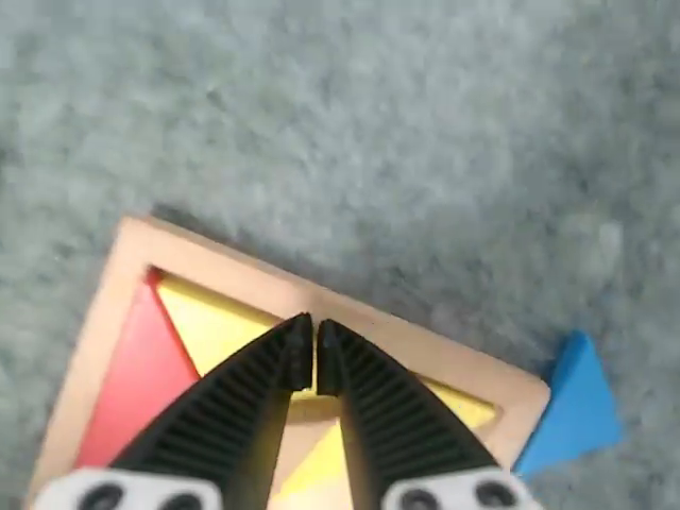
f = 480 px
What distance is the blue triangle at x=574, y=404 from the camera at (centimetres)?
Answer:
13.4 centimetres from the camera.
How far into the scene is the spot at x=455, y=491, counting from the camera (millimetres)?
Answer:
73 millimetres, roughly.
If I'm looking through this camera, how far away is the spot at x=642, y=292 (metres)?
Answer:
0.135 metres, roughly.
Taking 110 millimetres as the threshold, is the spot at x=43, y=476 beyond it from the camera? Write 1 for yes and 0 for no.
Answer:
1
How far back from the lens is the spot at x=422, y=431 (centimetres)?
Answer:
Close to 8.8 centimetres.
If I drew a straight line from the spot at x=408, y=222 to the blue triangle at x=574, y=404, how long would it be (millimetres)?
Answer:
~68 millimetres
